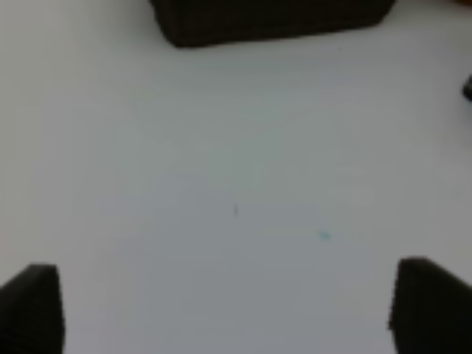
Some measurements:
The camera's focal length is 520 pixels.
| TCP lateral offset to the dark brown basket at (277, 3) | 6.1cm to the right |
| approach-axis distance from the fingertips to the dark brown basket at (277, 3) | 41.7cm |
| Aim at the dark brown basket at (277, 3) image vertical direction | up |
